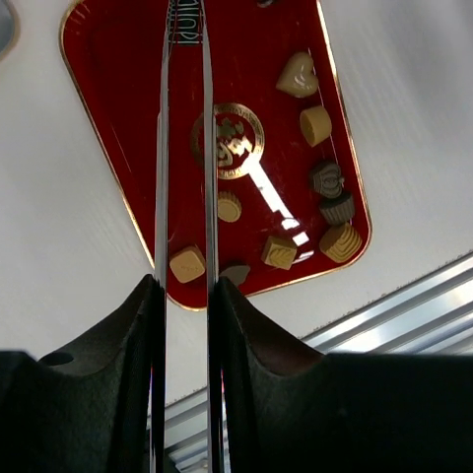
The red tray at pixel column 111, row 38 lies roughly 20.4cm from the fingertips.
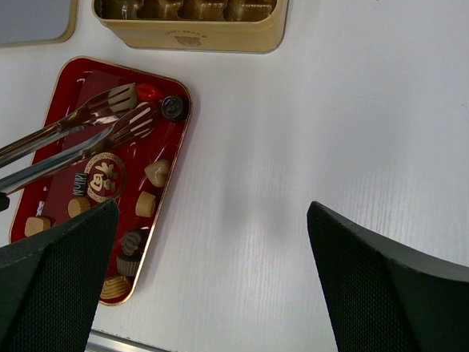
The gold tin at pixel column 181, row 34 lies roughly 21.3cm from the fingertips.
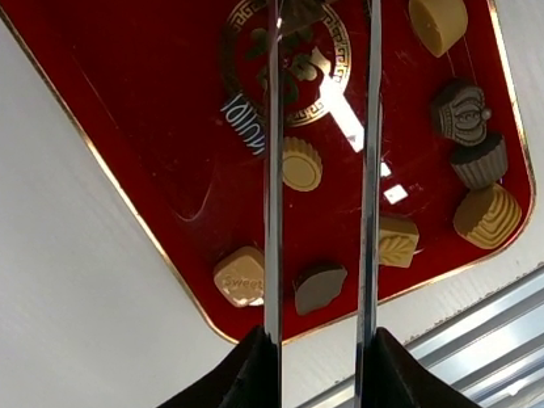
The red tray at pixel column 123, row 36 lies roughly 14.9cm from the fingertips.
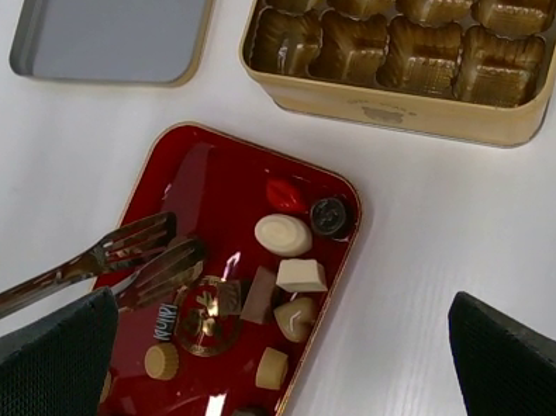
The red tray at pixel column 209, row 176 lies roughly 26.1cm from the fingertips.
